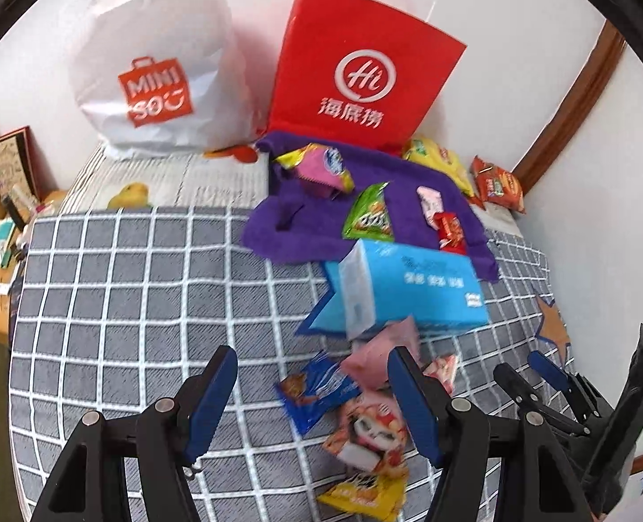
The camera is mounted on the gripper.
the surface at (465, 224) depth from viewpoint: 40.4 cm
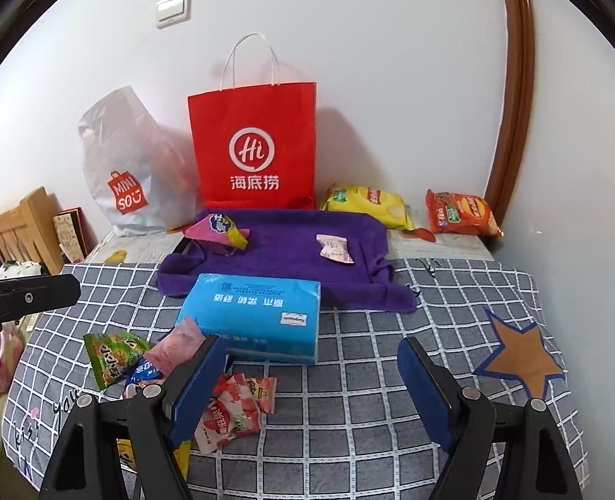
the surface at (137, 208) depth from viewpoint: 44.6 cm
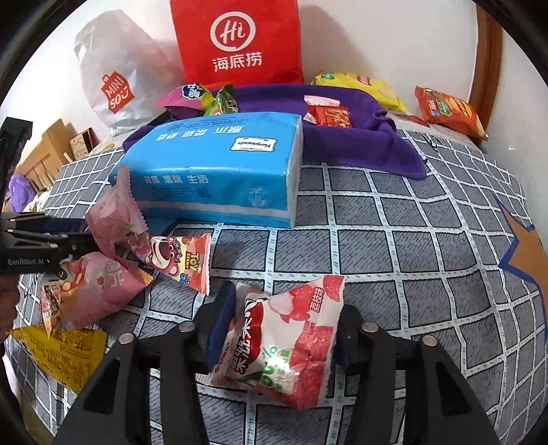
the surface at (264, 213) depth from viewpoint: 13.9 cm
